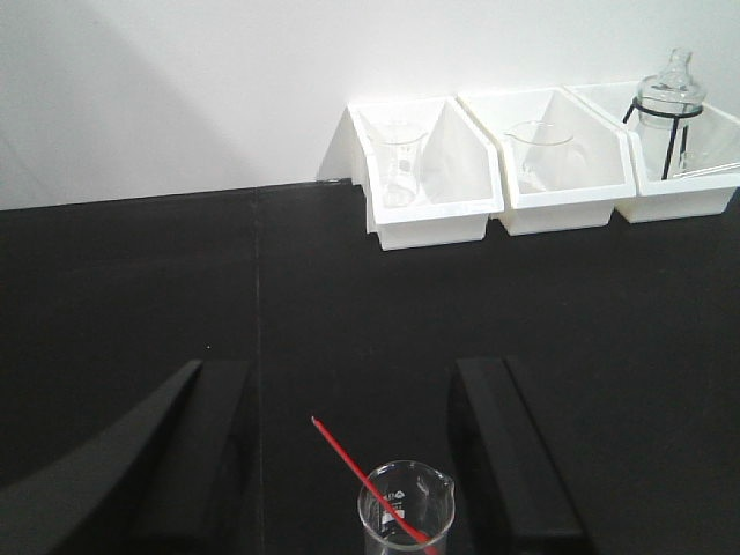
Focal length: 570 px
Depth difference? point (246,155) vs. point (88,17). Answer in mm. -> 126 millimetres
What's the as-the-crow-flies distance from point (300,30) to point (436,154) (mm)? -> 253 millimetres
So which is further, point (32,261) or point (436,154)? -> Point (436,154)
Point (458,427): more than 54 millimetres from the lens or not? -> Yes
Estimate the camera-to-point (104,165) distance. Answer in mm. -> 798 millimetres
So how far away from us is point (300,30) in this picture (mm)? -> 738 millimetres
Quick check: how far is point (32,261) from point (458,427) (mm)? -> 726 millimetres
